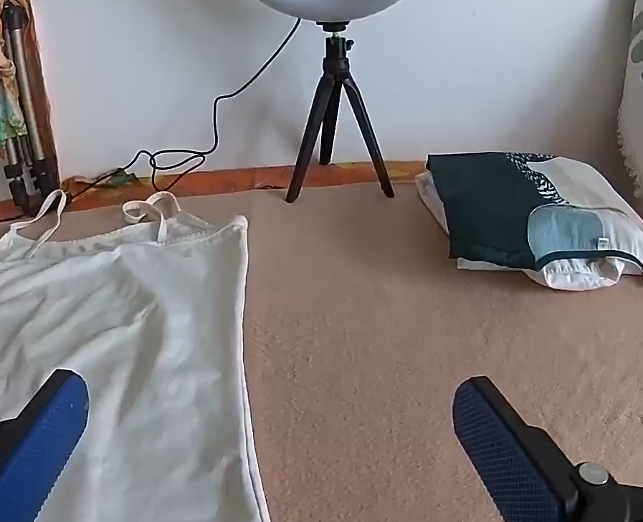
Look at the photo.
Q: Is the distance from the camera to the spot at (231, 436) greater than the distance to the spot at (452, 205)? (Y/N)
A: N
Q: Is the distance from the camera to the spot at (575, 229) greater than the distance to the spot at (274, 432)? (Y/N)
A: Y
Q: Is the distance from the camera to the spot at (345, 461) greater than the distance to the spot at (60, 263)? (Y/N)
A: N
Q: Let me know the depth of the spot at (610, 1). (in millimeters) Number only.
A: 534
Q: The spot at (345, 461) and the spot at (231, 436): distance (millimeters)? Number only.
A: 72
